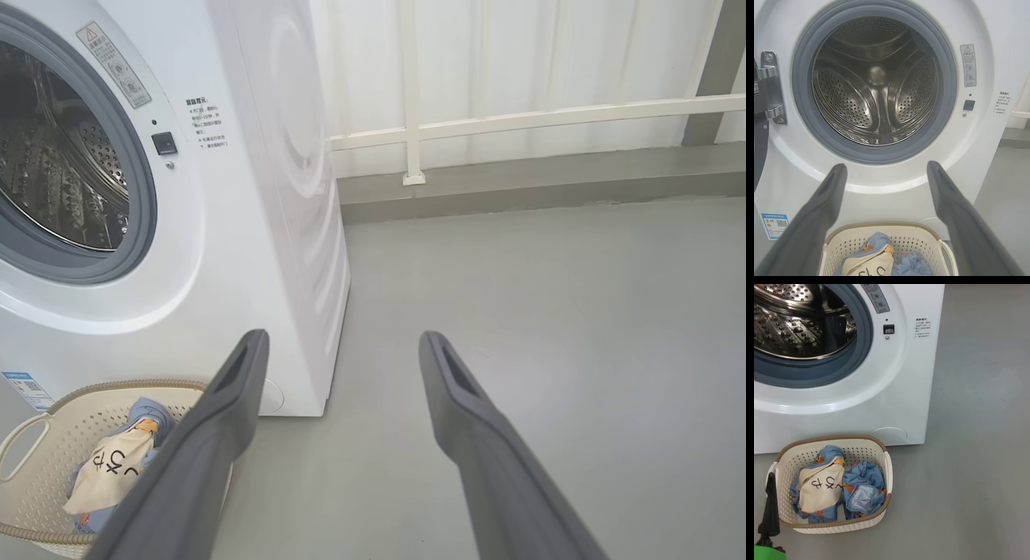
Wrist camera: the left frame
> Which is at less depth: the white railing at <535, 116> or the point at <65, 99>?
point at <65, 99>
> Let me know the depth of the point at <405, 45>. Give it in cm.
113.6
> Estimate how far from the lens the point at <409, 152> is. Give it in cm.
128.7
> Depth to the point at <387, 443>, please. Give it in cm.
59.0
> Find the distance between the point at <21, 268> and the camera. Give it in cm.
49.1
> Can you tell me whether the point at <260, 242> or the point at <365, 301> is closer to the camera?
point at <260, 242>
